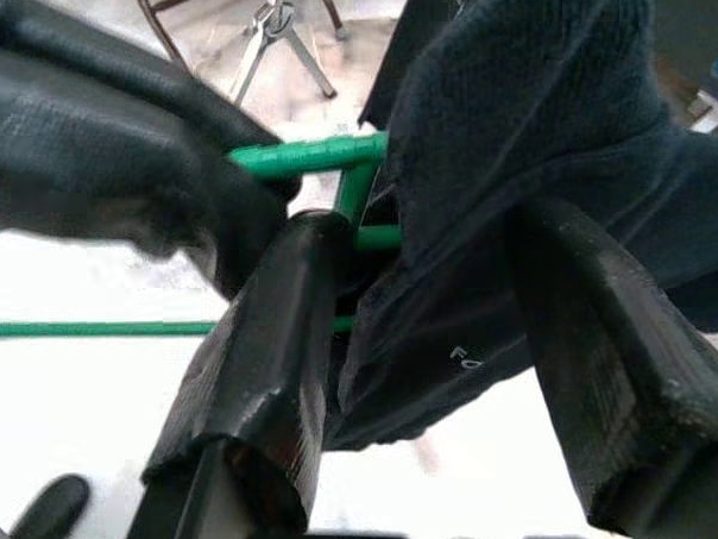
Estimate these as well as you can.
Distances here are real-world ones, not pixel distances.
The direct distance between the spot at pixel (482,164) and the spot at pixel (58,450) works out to 0.856 m.
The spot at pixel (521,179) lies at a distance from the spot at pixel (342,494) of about 0.789 m.
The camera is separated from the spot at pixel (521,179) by 0.087 m.
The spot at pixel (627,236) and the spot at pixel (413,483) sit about 0.786 m from each other.
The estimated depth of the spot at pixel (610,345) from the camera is 0.062 m.
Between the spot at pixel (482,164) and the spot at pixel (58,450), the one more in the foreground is the spot at pixel (482,164).
